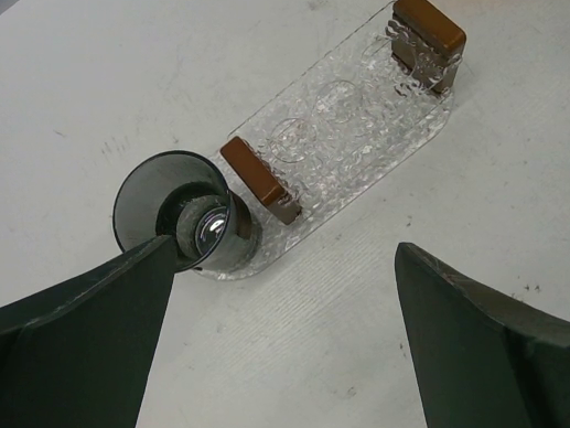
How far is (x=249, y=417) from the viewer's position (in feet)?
1.166

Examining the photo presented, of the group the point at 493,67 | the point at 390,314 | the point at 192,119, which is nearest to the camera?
the point at 390,314

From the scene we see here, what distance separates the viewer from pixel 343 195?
1.230 feet

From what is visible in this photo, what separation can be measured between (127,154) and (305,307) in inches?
9.09

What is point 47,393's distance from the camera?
0.079m

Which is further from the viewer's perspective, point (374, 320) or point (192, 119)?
point (192, 119)

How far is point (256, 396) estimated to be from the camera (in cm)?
35.8

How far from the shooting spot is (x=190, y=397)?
0.369m

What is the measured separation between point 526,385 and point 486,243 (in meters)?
0.308

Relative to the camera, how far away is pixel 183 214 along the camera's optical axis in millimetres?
355

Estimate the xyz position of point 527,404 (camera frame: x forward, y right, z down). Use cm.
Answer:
(6.2, 3.5, 2.8)

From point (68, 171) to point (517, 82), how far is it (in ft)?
1.423

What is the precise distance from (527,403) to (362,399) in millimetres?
302

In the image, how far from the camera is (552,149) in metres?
0.347

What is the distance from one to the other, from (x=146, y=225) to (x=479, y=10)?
34.8 cm

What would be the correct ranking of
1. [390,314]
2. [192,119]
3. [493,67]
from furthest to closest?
[192,119]
[493,67]
[390,314]

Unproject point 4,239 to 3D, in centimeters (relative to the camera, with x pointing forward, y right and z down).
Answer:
(44.1, -28.2, 2.6)

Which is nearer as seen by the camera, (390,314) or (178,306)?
(390,314)

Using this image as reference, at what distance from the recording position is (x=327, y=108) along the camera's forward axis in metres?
0.394

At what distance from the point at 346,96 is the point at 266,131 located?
0.081 meters

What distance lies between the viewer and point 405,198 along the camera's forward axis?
0.365 m

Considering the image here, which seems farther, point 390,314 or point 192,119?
point 192,119

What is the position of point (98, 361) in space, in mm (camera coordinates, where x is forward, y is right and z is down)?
(98, -41, 33)
